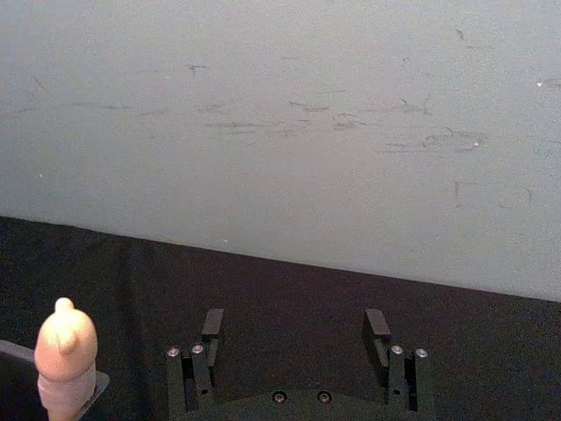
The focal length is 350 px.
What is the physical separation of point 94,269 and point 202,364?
13.36 inches

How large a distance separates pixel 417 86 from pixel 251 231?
0.791ft

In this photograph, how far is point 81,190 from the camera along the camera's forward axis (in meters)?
0.481

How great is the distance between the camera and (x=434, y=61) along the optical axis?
0.972 ft

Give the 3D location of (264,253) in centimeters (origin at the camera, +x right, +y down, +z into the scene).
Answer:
(-1.8, 5.3, 43.4)

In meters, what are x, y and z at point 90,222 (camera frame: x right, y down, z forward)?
(-0.273, 0.017, 0.500)

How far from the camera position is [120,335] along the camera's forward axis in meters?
0.321

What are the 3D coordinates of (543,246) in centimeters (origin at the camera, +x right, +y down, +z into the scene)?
(25.9, 3.5, 33.5)

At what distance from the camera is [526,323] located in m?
0.320

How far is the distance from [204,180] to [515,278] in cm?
35.8

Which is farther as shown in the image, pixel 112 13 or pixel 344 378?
pixel 112 13

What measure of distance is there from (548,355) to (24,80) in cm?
63.5

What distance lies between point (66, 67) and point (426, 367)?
471mm

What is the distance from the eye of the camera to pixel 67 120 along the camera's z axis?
437 millimetres

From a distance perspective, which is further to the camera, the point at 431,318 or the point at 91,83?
the point at 91,83

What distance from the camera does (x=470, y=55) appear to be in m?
0.287

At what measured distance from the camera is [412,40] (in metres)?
0.294

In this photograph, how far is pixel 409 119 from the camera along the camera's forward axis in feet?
1.057

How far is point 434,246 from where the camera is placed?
0.367m

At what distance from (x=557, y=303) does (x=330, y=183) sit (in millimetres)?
252

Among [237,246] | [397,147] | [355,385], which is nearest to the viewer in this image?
[355,385]

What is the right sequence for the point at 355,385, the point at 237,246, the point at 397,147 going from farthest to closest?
the point at 237,246 → the point at 397,147 → the point at 355,385

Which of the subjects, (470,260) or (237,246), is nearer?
(470,260)
